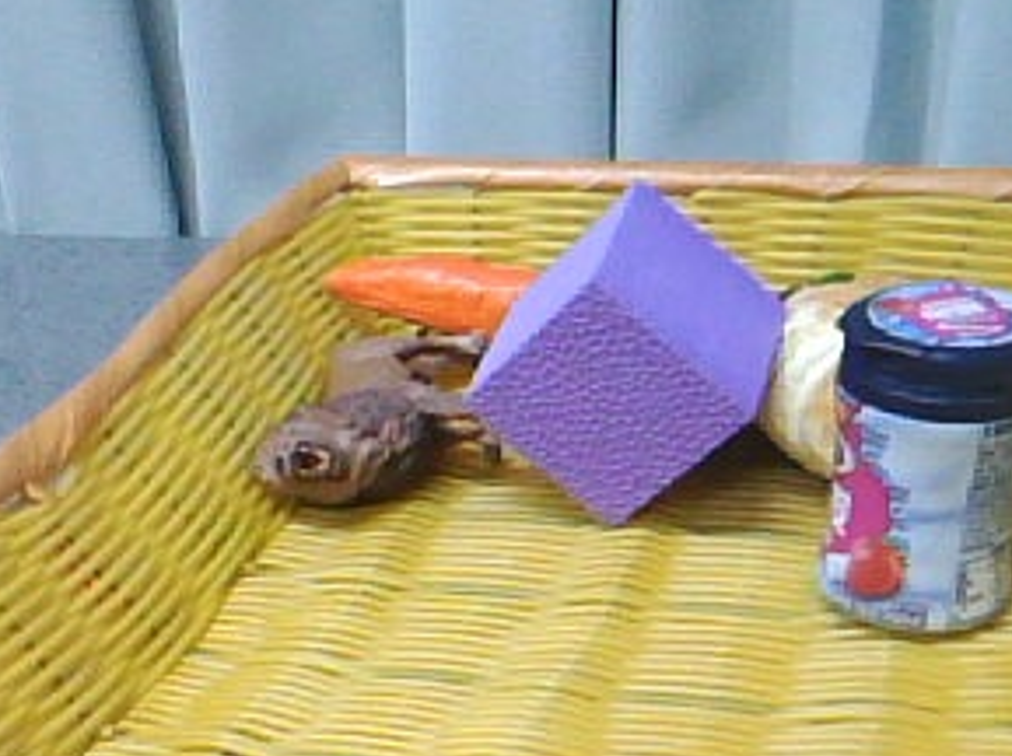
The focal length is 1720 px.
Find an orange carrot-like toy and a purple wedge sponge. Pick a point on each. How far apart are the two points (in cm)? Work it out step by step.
Orange carrot-like toy: pixel (435, 288), depth ≈ 56.3 cm
Purple wedge sponge: pixel (628, 358), depth ≈ 46.6 cm
Difference across the image ≈ 5.8 cm
Depth difference = 56.3 − 46.6 = 9.7 cm
Straight-line distance = √(difference across the image² + depth difference²) = √(5.8² + 9.7²) = 11.3 cm
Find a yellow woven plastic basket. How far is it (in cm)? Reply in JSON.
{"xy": [124, 698], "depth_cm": 43.8}
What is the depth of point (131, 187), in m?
0.777
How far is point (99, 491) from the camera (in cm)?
47.2
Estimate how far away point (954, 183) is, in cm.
55.9
